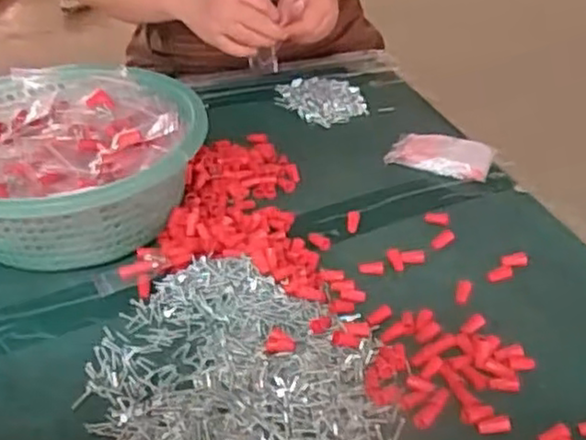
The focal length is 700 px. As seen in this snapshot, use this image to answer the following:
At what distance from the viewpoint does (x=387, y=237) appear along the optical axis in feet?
2.30

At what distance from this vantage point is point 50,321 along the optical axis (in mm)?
612

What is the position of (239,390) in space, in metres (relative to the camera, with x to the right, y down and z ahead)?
(-0.040, 0.129, 0.527)

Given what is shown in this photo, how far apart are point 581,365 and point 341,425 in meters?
0.20

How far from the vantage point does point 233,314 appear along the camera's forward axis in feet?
1.98

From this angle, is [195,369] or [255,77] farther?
[255,77]

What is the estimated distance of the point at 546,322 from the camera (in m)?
0.59

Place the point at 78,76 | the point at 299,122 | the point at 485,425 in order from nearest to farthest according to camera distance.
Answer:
1. the point at 485,425
2. the point at 78,76
3. the point at 299,122

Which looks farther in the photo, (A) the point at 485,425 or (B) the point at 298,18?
(B) the point at 298,18

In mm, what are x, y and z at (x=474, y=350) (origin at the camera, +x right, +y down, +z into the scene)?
(146, 105, 559)

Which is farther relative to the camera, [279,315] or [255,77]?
[255,77]

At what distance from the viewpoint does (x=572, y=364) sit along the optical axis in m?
0.55

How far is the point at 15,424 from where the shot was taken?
0.52 m

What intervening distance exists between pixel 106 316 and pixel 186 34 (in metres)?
0.61

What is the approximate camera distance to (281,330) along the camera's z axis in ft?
1.89

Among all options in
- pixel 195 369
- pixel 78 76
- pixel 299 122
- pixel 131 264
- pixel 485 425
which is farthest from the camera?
pixel 299 122

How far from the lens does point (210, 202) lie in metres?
0.74

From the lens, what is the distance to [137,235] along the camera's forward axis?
2.209 feet

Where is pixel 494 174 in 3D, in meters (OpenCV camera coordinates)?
(0.229, -0.051, 0.798)

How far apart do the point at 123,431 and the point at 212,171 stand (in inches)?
13.66

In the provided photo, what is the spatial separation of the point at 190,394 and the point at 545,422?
26.3 cm

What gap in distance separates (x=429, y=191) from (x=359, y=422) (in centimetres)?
33.6

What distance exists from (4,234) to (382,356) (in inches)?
13.78
